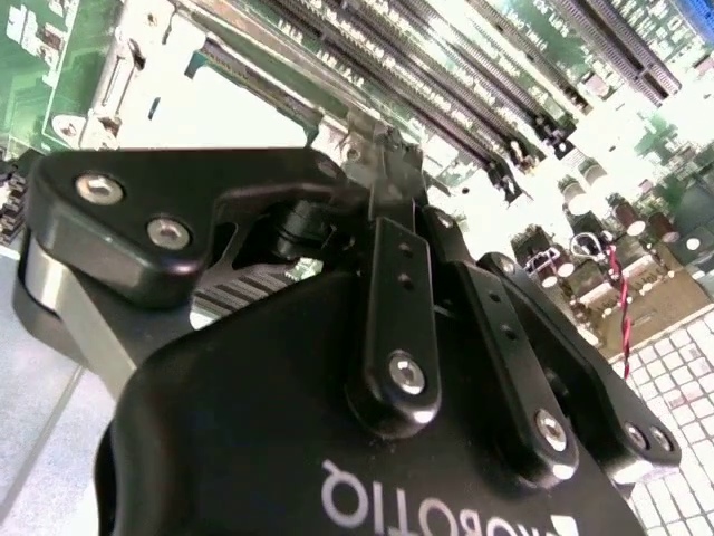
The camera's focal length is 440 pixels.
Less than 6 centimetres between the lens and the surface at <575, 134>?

no

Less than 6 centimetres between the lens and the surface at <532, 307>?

no

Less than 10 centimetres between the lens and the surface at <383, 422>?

yes

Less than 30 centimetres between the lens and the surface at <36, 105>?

yes

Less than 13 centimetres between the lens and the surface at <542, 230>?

no

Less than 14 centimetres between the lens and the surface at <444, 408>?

yes

